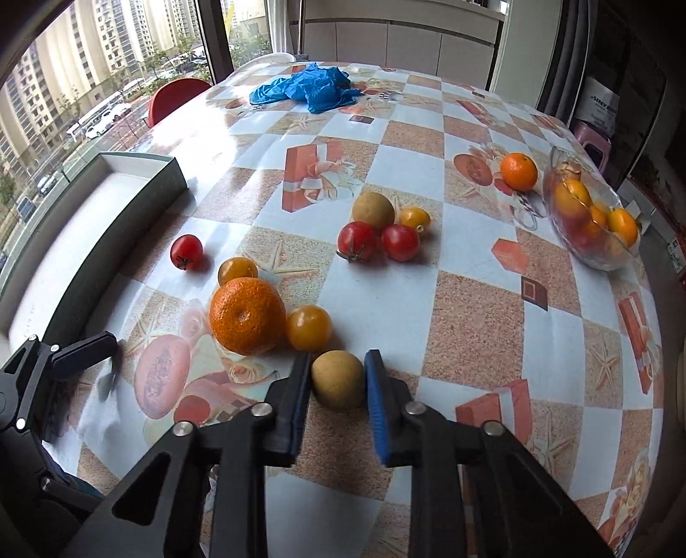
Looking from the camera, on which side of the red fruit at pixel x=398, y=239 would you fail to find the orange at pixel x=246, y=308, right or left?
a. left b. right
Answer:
b
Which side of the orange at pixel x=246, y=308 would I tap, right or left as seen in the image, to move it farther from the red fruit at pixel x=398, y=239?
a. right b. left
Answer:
a
